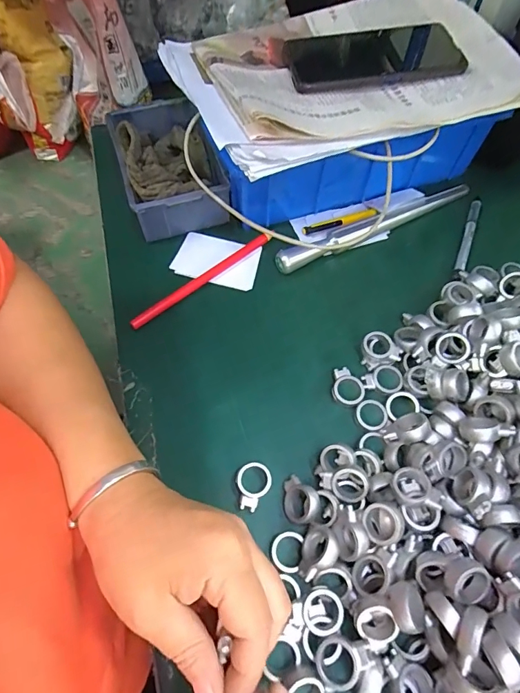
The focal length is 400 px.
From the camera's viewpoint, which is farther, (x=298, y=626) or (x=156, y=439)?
(x=156, y=439)

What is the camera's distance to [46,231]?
58.41 inches

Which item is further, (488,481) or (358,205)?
(358,205)

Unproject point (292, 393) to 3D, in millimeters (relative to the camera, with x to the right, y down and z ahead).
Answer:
(28, 40, 343)

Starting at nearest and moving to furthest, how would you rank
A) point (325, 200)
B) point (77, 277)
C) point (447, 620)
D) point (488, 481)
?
point (447, 620) → point (488, 481) → point (325, 200) → point (77, 277)

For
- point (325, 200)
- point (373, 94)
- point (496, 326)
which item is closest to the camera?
point (496, 326)

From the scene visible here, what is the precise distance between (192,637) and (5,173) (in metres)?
1.96

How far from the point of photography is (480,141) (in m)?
0.42

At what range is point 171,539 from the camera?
0.19m

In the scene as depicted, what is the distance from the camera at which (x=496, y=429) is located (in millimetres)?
280

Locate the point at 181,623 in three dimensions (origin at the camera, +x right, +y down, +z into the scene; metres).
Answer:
(-0.037, 0.129, 0.188)

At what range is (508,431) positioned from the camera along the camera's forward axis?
27.8cm

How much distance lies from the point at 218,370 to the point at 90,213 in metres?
1.51

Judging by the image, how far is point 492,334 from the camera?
314mm

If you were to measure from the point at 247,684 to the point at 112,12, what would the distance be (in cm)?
171.9

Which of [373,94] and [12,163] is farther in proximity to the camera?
[12,163]

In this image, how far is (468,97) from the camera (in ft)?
1.17

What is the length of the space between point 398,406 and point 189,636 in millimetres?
221

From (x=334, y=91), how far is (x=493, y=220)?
0.23 metres

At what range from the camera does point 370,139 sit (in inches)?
13.16

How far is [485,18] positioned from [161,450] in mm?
518

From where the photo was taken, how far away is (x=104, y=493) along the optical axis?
0.21 m

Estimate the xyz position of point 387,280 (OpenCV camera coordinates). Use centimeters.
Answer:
(12.8, -6.6, 40.5)
